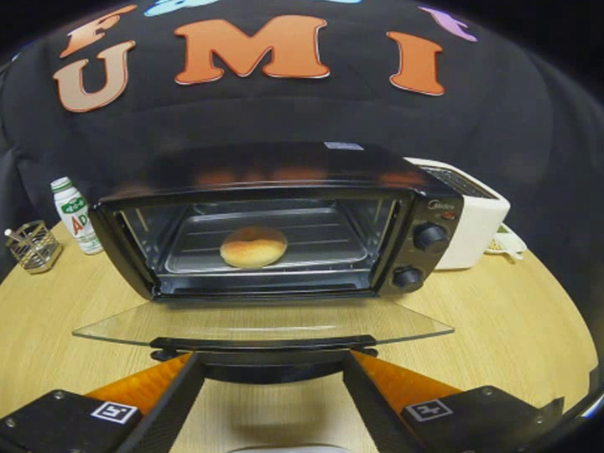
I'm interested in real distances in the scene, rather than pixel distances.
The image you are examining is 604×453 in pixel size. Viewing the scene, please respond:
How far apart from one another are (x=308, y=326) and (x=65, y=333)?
1.254ft

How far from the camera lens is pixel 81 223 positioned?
31.9 cm

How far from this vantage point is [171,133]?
58.2 centimetres

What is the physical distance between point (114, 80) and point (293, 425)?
2.924 ft

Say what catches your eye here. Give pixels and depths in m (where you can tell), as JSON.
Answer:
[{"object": "wooden counter", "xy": [16, 346]}, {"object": "white bottle", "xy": [76, 215], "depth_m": 0.303}, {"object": "toaster oven", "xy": [275, 220], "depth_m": 0.392}]

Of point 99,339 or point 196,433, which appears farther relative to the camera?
point 99,339

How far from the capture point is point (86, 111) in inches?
17.71

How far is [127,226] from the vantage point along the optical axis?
0.694 feet

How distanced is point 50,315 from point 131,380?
363mm

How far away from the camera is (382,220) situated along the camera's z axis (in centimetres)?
28.1

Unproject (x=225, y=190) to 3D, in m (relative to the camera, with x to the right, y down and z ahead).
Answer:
(-0.071, -0.034, 0.220)

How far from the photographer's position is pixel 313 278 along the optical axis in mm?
312

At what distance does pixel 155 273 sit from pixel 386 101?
0.75 meters

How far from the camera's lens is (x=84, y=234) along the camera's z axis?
33.0cm

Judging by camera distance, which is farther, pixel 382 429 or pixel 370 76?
pixel 370 76

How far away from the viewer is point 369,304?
1.092 ft

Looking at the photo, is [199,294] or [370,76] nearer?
[199,294]

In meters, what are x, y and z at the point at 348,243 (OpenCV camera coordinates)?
(0.067, 0.023, 0.343)
